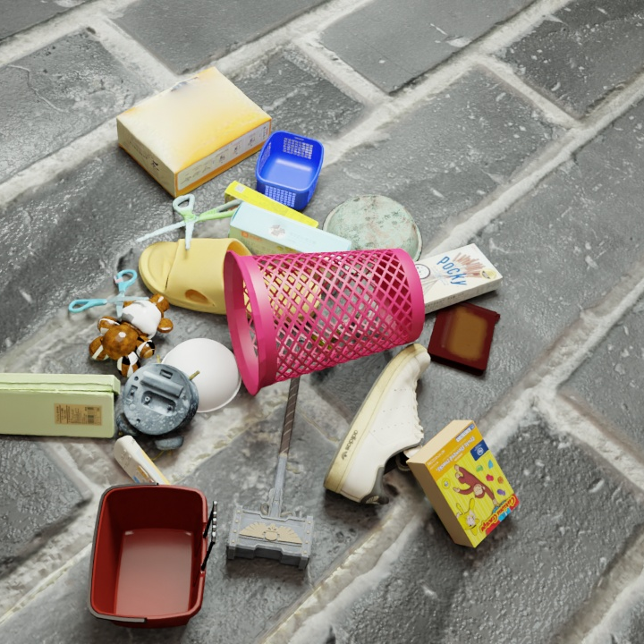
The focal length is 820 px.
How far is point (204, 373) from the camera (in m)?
1.06
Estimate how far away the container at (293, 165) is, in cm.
127.6
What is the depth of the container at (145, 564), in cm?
87.1
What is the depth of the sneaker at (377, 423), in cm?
105.5
